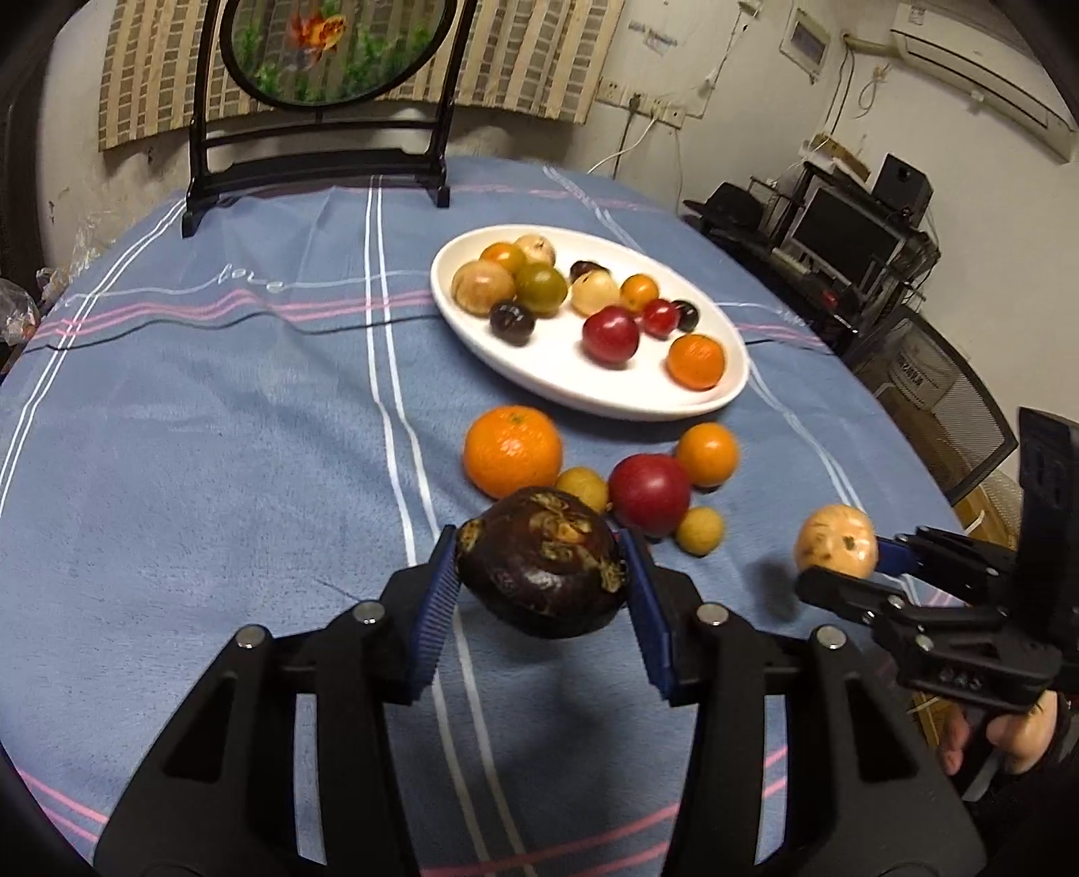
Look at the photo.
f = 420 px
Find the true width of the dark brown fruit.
39 millimeters or so.
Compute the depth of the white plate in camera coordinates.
It's 264 millimeters away.
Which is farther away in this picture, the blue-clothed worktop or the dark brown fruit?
The blue-clothed worktop sits farther back.
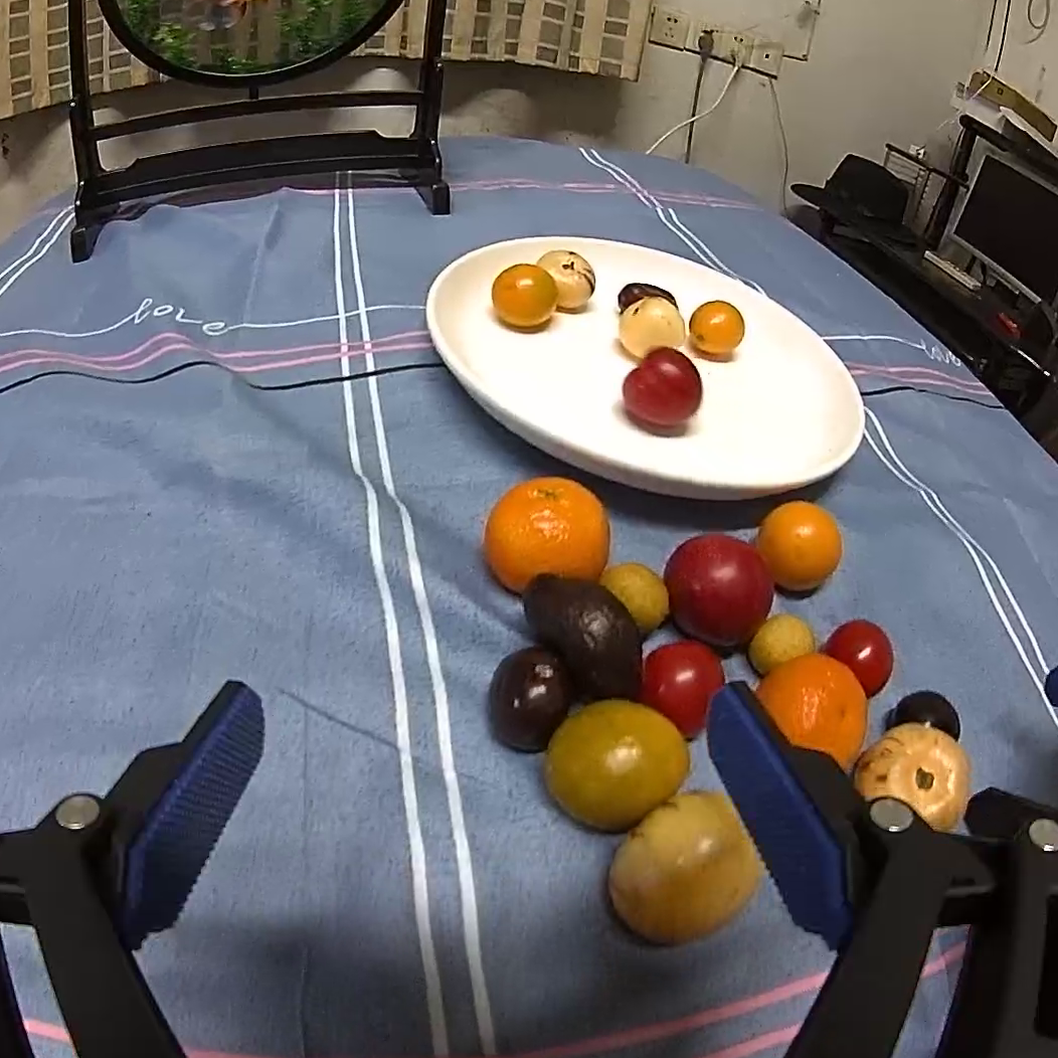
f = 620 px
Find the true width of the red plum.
39 millimeters or so.
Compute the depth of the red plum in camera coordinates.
It's 286 millimeters away.
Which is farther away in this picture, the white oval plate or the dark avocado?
The white oval plate sits farther back.
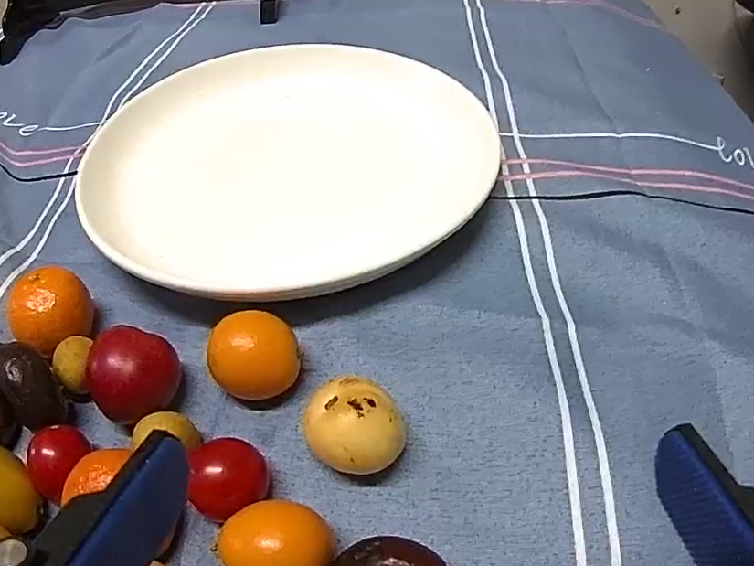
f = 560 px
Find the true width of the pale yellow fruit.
40 millimeters or so.
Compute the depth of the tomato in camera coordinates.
It's 180 millimeters away.
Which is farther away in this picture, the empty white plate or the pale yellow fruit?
The empty white plate sits farther back.
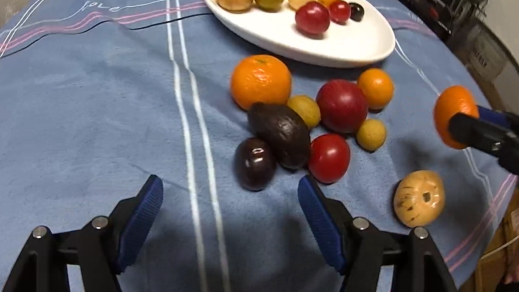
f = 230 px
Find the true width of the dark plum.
25 millimeters or so.
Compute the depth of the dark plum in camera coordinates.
It's 126 millimeters away.
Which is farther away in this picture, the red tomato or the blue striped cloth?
The blue striped cloth sits farther back.
